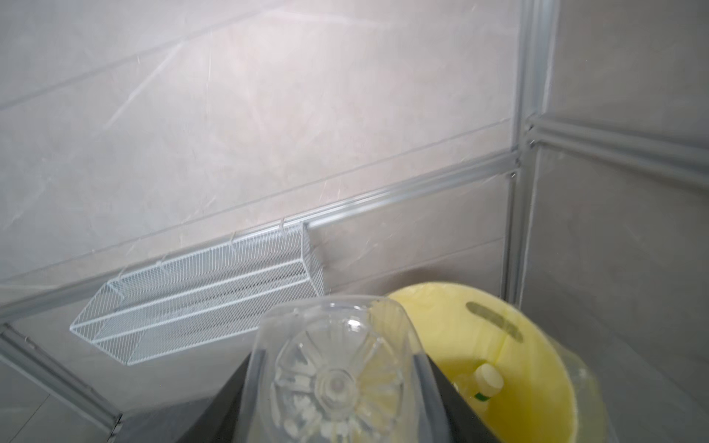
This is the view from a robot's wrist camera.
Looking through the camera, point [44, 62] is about 36 centimeters away.
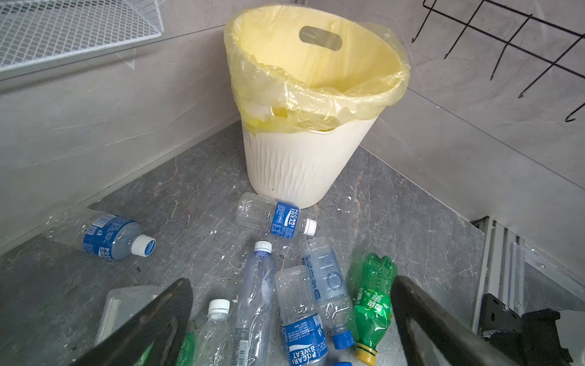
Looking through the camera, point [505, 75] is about 40 centimeters away.
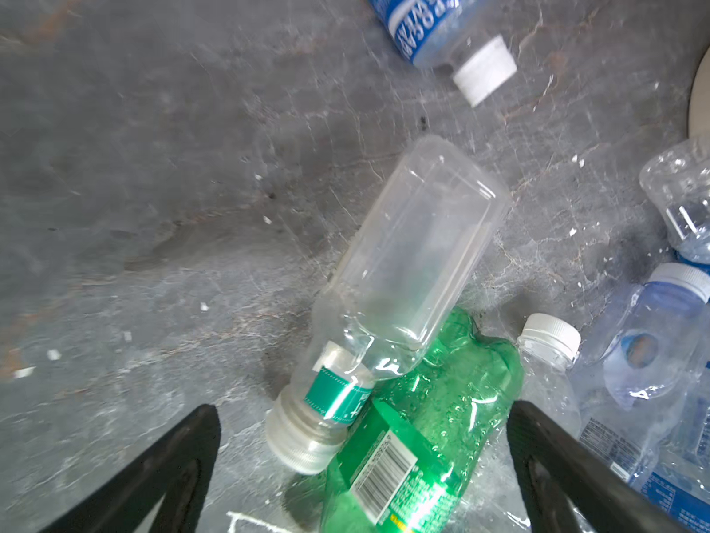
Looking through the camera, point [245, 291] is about 18 centimeters away.
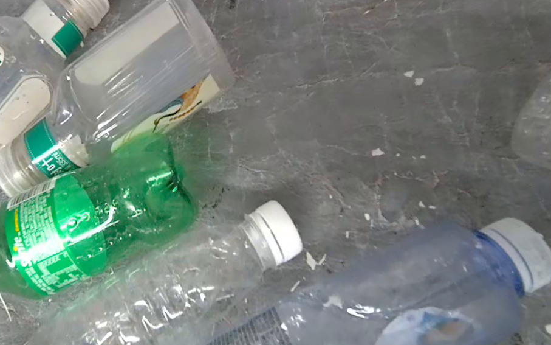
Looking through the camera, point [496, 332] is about 22 centimeters away.
